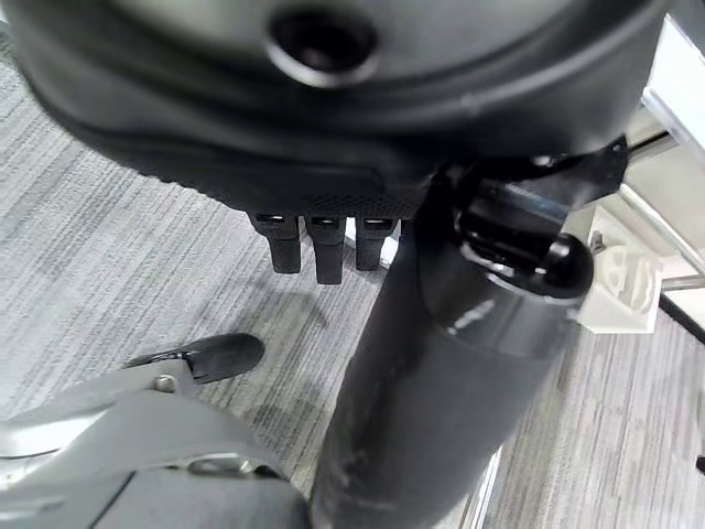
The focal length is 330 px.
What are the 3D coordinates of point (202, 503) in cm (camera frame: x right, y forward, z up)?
(-5.9, 11.8, -8.0)

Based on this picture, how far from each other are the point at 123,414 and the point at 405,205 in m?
0.173

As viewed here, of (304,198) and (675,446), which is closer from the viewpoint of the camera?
(304,198)

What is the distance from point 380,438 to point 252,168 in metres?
0.077

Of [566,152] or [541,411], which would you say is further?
[541,411]

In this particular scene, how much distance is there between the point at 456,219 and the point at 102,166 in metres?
0.656

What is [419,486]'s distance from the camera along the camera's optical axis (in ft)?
0.312

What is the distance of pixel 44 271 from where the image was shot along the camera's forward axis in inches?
19.14

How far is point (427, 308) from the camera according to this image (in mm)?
73

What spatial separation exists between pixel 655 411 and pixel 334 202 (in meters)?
1.291

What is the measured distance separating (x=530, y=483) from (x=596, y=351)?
39.2cm

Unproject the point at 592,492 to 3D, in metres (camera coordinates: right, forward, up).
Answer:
(0.553, 0.824, -0.531)

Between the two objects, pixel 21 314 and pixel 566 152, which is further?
pixel 21 314

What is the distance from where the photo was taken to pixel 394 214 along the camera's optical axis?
82mm

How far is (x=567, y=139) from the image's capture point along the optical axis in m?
0.057

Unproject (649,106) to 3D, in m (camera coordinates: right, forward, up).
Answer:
(0.262, 0.309, 0.160)

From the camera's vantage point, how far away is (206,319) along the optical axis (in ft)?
1.821

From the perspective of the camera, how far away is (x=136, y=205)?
1.767 ft

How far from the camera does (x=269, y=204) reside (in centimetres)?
7.7

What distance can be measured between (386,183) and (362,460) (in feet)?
0.269

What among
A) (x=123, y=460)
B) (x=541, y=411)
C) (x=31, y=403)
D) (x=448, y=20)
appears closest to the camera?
(x=448, y=20)

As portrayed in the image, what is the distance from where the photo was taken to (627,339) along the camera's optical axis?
0.955 metres

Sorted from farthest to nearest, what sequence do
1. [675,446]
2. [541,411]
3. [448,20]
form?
[675,446], [541,411], [448,20]
